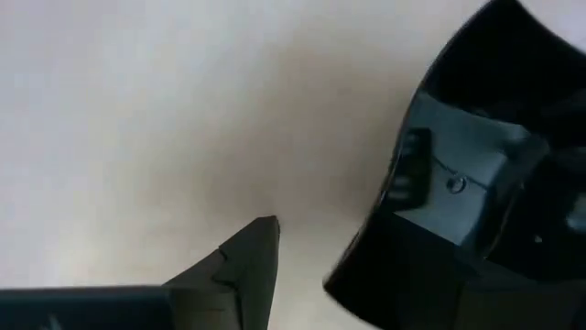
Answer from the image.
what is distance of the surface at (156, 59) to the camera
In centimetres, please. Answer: Approximately 9.7 centimetres.
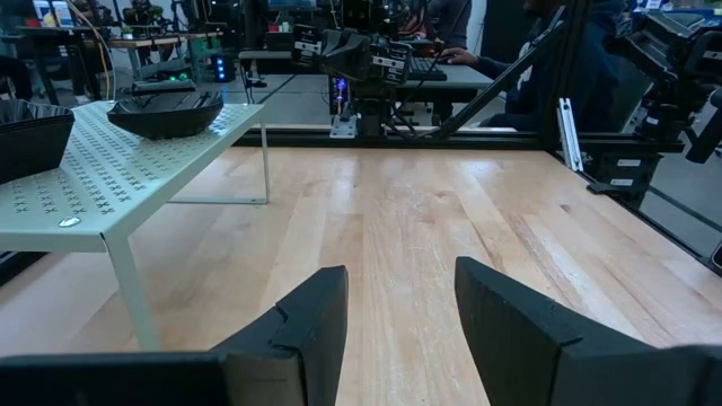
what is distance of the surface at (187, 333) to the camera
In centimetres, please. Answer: Approximately 29.8 centimetres.
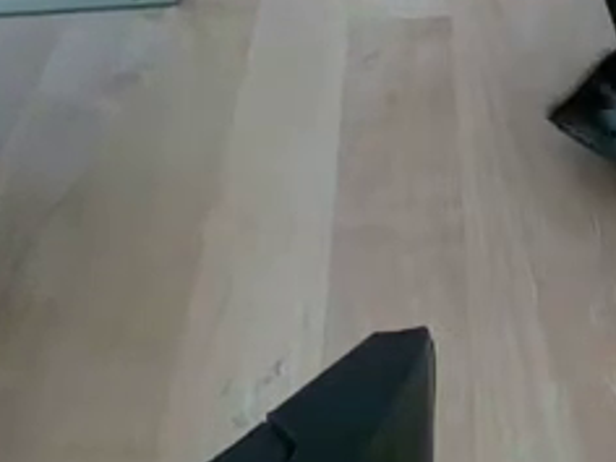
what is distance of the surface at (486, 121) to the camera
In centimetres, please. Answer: Approximately 33.5 centimetres.
